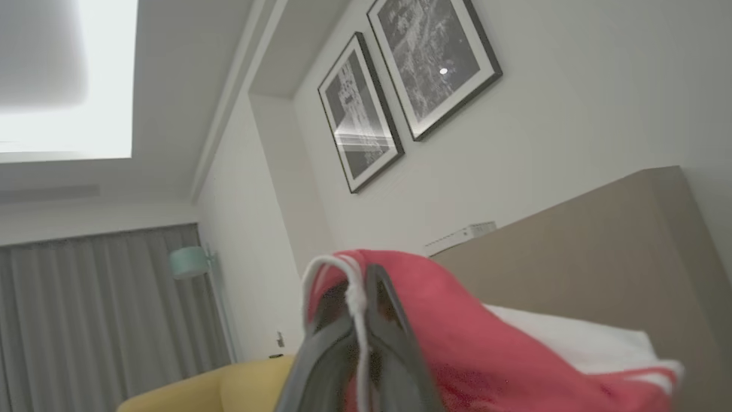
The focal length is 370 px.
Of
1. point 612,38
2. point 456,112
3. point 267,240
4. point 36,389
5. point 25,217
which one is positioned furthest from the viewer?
point 25,217

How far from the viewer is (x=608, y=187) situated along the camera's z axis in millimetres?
722

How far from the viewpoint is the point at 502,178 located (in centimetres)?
120.7

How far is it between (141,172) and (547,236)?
3.040 m

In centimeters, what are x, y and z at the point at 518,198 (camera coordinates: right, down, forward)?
(47.6, -2.2, 116.4)

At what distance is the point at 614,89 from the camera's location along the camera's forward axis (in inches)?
37.19

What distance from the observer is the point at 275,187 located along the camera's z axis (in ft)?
6.478

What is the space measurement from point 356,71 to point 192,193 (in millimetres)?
2348

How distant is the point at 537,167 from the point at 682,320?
1.894 feet

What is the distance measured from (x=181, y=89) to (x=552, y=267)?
88.84 inches

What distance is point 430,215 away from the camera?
4.796 ft

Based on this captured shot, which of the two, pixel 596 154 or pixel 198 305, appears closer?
pixel 596 154

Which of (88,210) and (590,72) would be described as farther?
(88,210)

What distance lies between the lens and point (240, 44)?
202.3 centimetres

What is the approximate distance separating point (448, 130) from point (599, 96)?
500mm

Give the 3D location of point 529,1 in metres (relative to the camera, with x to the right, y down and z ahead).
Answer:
(0.463, -0.578, 1.104)

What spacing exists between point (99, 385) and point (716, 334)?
141.88 inches

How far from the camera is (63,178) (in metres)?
2.680

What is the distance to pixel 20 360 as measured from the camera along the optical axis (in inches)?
96.68

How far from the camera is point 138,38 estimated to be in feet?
6.055

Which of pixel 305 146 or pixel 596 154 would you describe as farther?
pixel 305 146

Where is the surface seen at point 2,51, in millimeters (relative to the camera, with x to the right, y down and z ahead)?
(-1728, -742, 1706)

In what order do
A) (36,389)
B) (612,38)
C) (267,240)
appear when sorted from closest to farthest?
1. (612,38)
2. (267,240)
3. (36,389)
